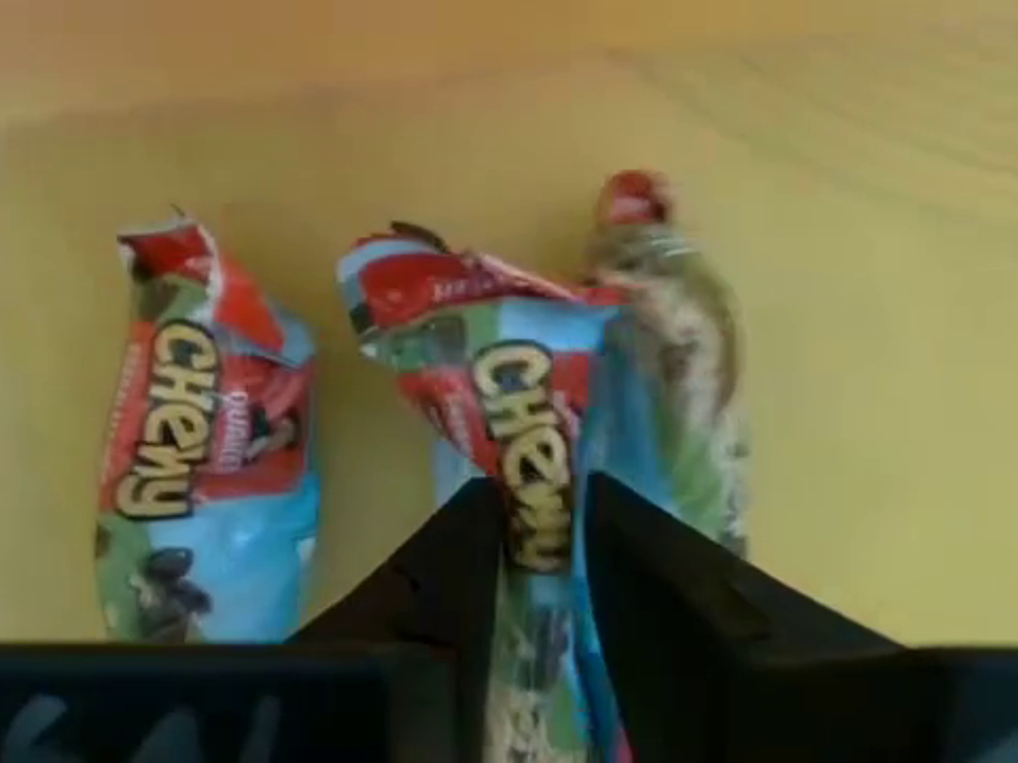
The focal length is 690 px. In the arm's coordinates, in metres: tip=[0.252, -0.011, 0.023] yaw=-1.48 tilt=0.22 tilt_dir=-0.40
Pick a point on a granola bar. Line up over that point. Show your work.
Granola bar: pixel (522, 416)
Going straight down, the gripper lands at: (538, 499)
Gap right in the picture ≈ -0.004 m
Gap up in the picture ≈ 0.014 m
Picture right, in the arm's axes = (cos(yaw), sin(yaw)) = (cos(-1.48), sin(-1.48)) = (0.091, -0.996)
Picture up, in the arm's axes = (-sin(yaw), cos(yaw)) = (0.996, 0.091)
Move = gap right × picture right + gap up × picture up = -0.004 × (0.091, -0.996) + 0.014 × (0.996, 0.091) = (0.014, 0.005) m
Target = tip + move = (0.252, -0.011) + (0.014, 0.005) = (0.266, -0.006) m
Length of the move = √(0.014² + 0.005²) = 0.015 m
Lined up before the move (within 0.02 m)? 0.015 < 0.02, so yes
